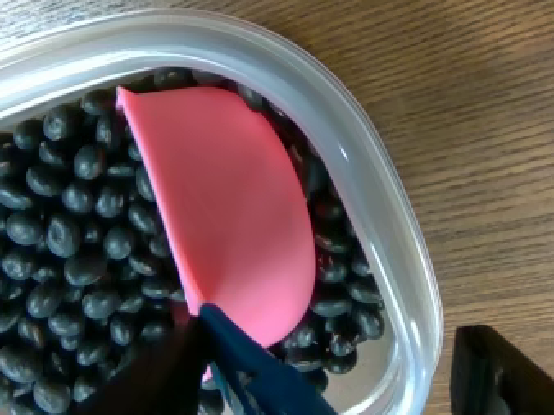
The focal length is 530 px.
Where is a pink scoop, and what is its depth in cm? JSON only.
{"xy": [227, 186], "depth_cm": 11.7}
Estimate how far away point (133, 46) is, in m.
0.099
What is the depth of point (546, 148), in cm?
16.7
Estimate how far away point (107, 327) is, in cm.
14.8
